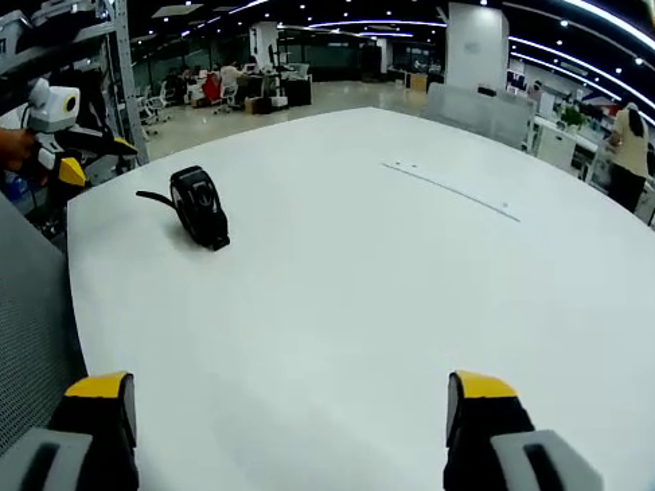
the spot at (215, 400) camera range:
18.1 cm
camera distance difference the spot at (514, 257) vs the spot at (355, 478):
19.3 cm
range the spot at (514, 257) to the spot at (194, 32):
699.0 cm
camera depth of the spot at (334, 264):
31.3 cm
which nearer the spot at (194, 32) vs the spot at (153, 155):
The spot at (153, 155)
